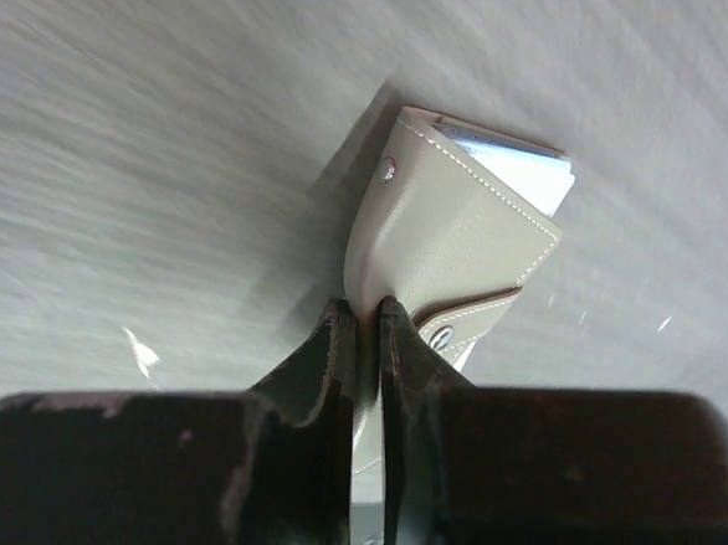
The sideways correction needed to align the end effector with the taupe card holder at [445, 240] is 0.9 inches to the right.
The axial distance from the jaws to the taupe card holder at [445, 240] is 0.4 inches.
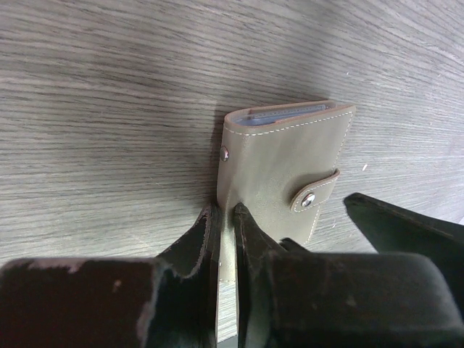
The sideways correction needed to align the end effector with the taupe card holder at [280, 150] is 1.0 inches to the right.
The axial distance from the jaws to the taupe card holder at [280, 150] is 0.5 inches.
